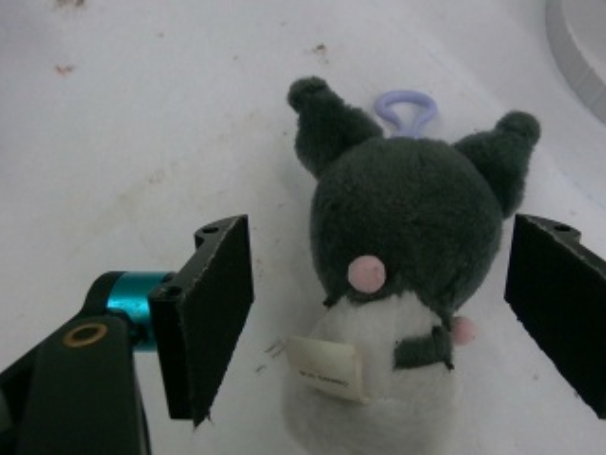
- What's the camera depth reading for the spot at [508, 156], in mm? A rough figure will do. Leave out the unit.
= 133
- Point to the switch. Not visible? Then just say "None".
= None
